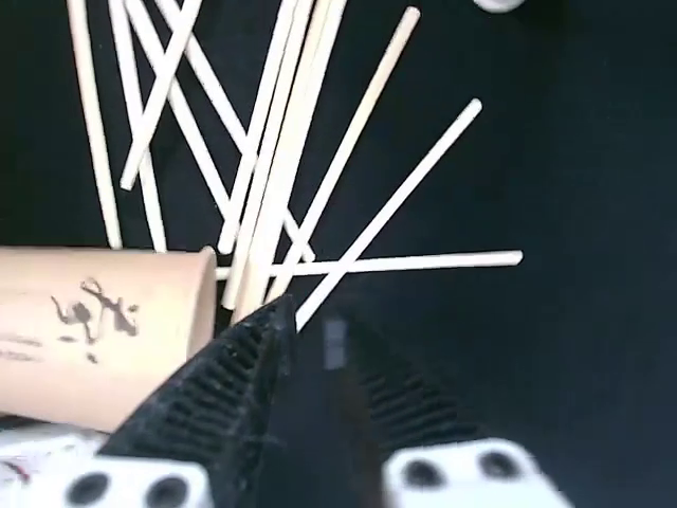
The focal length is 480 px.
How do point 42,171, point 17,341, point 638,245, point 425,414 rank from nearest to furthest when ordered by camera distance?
point 425,414, point 17,341, point 42,171, point 638,245

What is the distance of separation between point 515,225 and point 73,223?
8.17 inches

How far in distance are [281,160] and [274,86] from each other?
0.105 feet

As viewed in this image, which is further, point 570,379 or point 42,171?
point 570,379

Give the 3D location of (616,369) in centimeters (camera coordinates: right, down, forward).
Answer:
(16.3, 7.0, 27.7)

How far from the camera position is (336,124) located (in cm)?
21.8

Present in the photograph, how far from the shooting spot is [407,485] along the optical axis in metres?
0.08

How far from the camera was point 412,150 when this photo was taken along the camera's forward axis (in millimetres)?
229

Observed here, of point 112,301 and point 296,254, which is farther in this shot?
point 296,254

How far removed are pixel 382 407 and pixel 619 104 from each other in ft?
0.78

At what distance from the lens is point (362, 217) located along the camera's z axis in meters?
0.23

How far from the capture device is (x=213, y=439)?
87mm

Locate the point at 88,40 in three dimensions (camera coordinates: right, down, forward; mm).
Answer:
(-96, -81, 190)

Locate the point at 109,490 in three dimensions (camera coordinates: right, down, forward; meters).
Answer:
(-0.034, 0.037, 0.073)

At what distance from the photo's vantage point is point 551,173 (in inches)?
9.82

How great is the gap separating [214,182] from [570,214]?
18.4 centimetres

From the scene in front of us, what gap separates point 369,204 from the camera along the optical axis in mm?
227

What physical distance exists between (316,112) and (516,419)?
0.643ft

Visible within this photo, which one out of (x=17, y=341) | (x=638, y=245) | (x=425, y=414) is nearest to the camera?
(x=425, y=414)

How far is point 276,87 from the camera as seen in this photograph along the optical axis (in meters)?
0.21

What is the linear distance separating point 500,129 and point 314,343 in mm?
140

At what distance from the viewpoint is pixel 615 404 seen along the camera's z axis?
28.1 cm
